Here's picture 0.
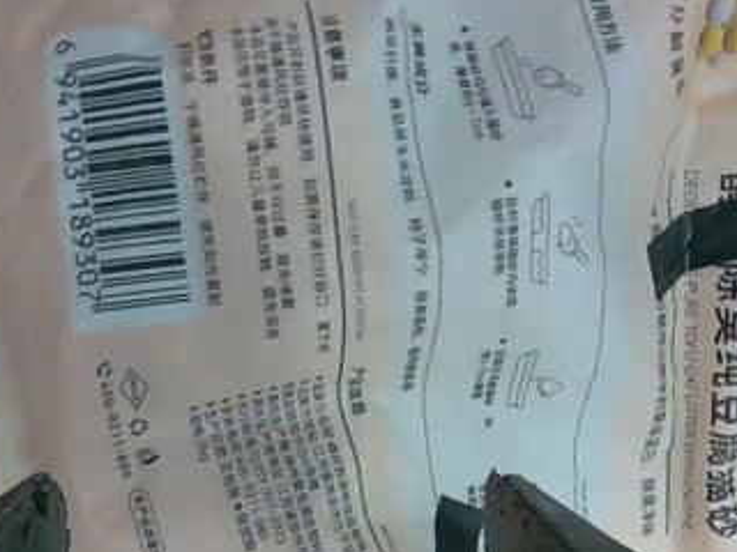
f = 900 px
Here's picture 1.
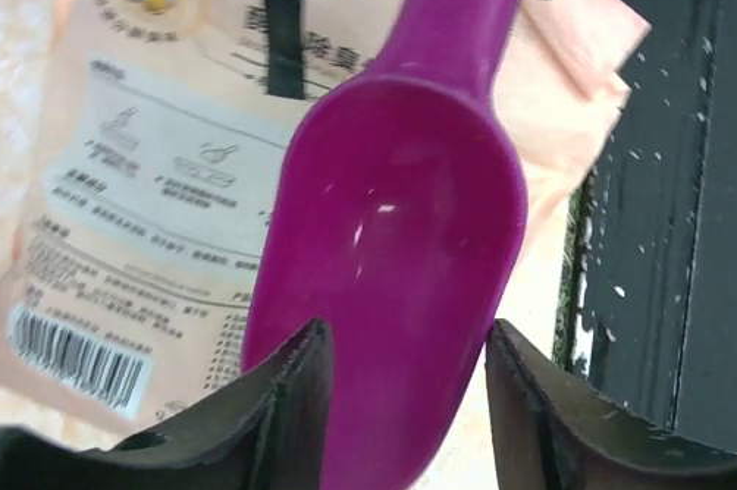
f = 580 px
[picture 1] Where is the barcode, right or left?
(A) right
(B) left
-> (B) left
